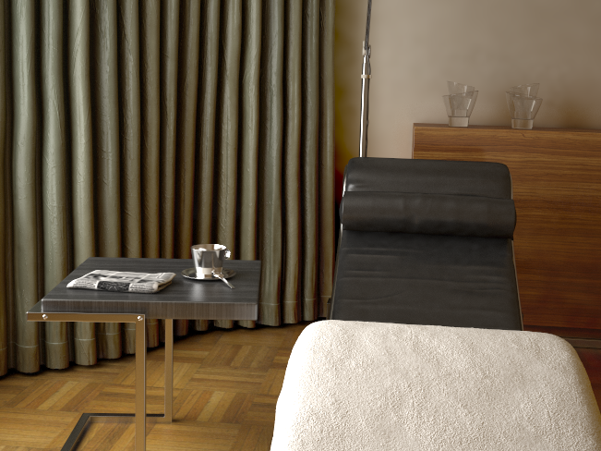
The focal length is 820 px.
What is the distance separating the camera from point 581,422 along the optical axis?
152 centimetres

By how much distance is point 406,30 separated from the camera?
371 cm

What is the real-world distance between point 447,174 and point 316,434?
148cm

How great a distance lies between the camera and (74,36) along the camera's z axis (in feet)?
9.26

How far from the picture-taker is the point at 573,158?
328 centimetres

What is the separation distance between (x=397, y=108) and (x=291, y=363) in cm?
225

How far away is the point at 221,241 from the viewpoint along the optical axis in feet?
11.3

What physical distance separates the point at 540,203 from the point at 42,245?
1952 mm

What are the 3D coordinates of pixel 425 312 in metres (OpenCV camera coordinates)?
(0.37, 0.26, 2.45)

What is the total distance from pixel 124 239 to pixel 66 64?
0.67 m

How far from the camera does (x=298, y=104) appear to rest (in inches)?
136

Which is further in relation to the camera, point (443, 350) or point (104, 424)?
point (104, 424)

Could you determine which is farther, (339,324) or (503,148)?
(503,148)

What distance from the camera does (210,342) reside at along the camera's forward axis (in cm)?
336

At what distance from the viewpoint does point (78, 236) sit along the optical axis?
2929mm

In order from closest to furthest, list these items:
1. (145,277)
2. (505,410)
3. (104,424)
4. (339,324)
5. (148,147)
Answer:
(505,410) < (339,324) < (145,277) < (104,424) < (148,147)

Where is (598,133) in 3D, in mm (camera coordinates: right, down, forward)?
(1202, -370, 3251)

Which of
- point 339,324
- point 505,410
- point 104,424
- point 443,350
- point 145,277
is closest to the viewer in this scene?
point 505,410

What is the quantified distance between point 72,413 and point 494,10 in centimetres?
246

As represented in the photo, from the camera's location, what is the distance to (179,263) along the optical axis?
239 cm

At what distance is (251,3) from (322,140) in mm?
677

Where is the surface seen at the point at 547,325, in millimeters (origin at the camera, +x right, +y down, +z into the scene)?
(1034, 418, 3402)

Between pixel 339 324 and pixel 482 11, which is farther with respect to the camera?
pixel 482 11
